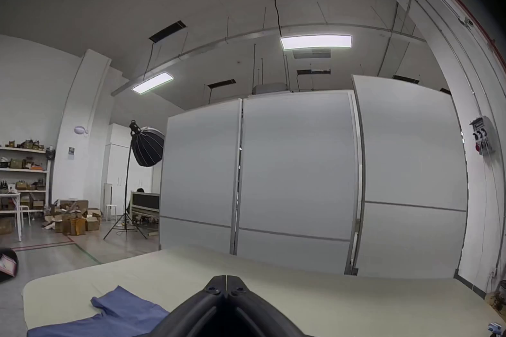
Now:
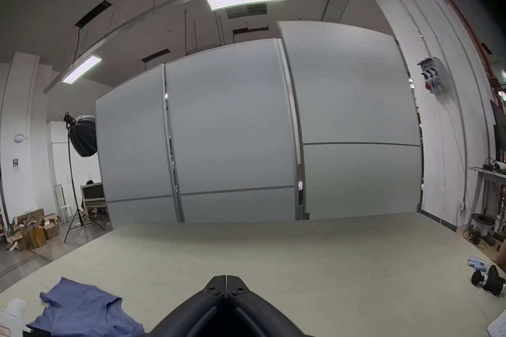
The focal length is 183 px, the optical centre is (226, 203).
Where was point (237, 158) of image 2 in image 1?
[301, 204]
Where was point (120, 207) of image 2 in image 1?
[173, 225]
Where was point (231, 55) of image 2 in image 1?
[308, 102]
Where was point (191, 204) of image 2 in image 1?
[247, 240]
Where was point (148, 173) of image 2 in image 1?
[210, 200]
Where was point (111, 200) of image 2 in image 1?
[165, 216]
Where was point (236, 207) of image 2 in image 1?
[290, 251]
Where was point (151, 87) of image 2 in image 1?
[226, 118]
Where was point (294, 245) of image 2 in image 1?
[350, 299]
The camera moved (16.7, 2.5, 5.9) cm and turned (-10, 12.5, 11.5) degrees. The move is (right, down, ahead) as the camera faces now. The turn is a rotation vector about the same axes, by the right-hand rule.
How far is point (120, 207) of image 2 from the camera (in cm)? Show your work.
Match in image 1: (173, 225)
Lens distortion: too large to triangulate
Depth by eye: about 176.2 cm
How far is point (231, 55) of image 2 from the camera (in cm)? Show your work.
Match in image 1: (308, 102)
Lens distortion: too large to triangulate
Depth by eye: about 117.0 cm
